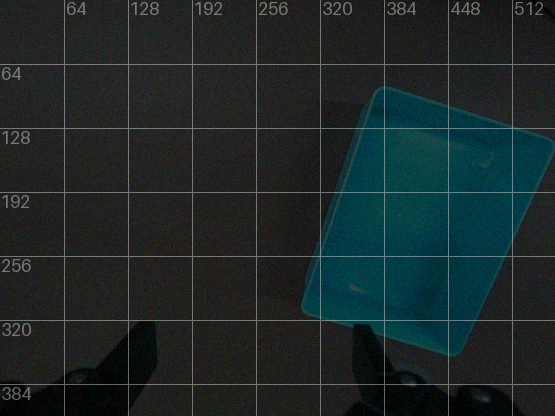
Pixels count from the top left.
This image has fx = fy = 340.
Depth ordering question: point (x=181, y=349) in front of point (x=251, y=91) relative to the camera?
No.

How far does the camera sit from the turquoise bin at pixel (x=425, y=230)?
I'd estimate 540 mm.

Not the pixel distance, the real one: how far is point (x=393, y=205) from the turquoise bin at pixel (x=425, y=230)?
About 68 mm, straight-line.

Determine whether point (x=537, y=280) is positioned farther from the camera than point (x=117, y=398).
Yes.

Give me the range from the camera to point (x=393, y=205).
That's 535 mm.

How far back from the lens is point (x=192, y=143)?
It's 528 mm away.

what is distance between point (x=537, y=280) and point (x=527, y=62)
I'd say 345 mm.

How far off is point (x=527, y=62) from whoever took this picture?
490 mm from the camera.

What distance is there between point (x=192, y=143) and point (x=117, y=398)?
I'd say 455 mm.

